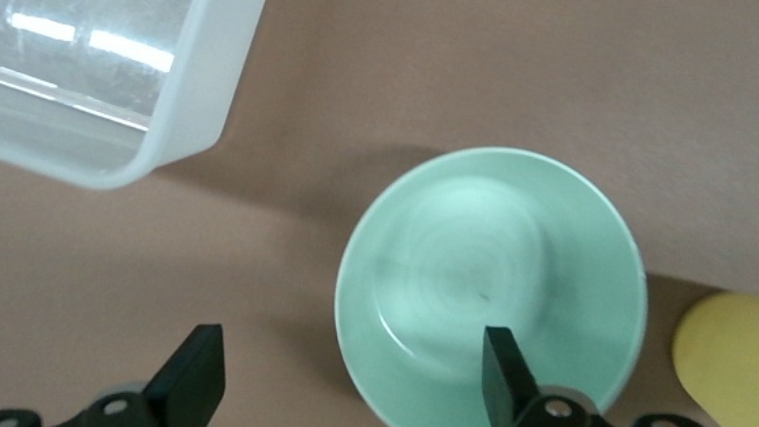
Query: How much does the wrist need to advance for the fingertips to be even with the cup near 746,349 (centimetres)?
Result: About 4.4 centimetres along the axis.
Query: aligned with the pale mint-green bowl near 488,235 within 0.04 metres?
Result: no
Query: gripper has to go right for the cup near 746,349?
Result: yes
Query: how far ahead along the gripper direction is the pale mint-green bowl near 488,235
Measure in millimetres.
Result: 83 millimetres from the fingertips.
